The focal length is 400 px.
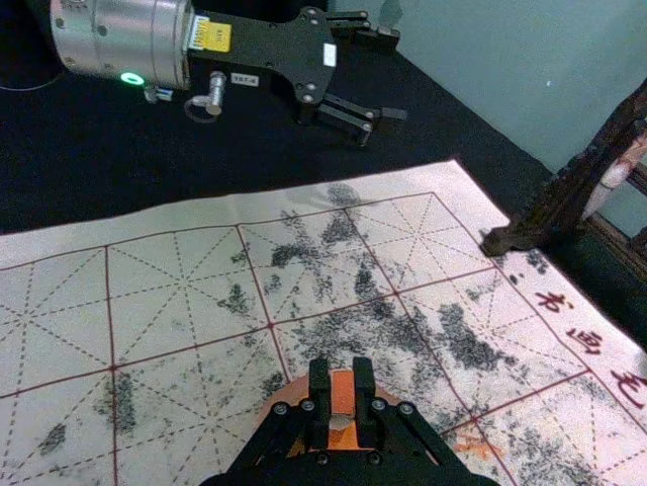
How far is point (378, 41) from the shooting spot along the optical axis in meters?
0.30

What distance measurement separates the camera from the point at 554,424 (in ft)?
0.79

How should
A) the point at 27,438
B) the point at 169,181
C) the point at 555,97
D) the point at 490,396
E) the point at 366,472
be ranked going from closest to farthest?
the point at 366,472 → the point at 27,438 → the point at 490,396 → the point at 169,181 → the point at 555,97

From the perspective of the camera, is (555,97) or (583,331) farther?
(555,97)

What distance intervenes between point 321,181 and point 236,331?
0.587ft

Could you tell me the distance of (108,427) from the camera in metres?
0.21

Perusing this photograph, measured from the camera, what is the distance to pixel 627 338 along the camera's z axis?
292 mm

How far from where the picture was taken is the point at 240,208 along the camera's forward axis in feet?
1.13

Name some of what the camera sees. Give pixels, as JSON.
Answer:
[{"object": "small block", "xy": [343, 391]}, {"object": "dish", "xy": [288, 396]}]

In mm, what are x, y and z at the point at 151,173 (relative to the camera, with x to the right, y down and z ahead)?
(-154, -63, 361)

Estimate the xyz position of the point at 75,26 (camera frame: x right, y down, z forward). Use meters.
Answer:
(-0.144, -0.127, 0.232)

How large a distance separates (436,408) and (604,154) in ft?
0.69

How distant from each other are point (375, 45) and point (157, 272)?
0.23 m

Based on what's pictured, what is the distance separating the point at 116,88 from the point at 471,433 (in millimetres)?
487

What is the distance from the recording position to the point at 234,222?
33.1cm

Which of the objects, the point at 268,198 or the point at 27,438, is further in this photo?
the point at 268,198

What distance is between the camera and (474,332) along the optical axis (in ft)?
0.93

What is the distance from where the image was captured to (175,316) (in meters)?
0.27
